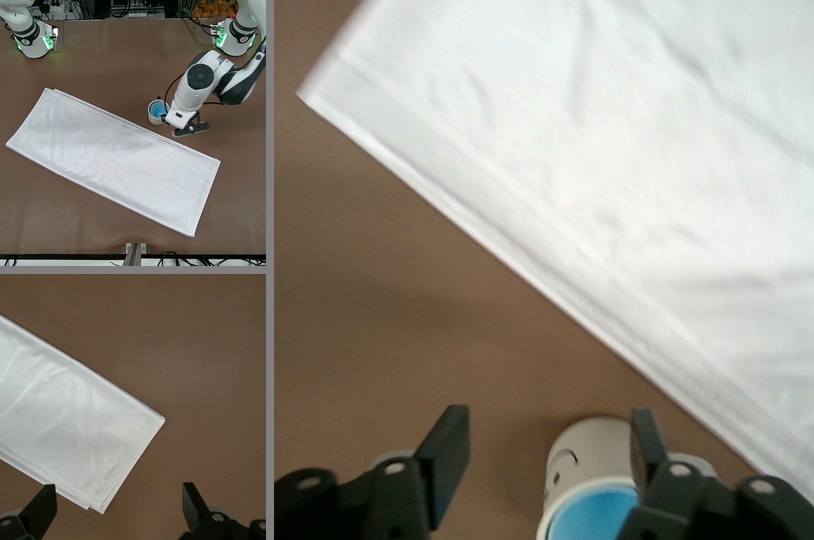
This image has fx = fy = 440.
does the gripper need to shift right to line up with the blue cup @ (596, 520)
Answer: yep
does the gripper need to shift right to line up with the mug @ (580, 467)
Answer: yep
What's the approach-axis offset to the mug @ (580, 467) from the fingertips? I need it in meters.
Answer: 0.102 m
How far forward is the blue cup @ (596, 520), measured from the fingertips along where the gripper points? I need it in meters.
Answer: 0.078 m
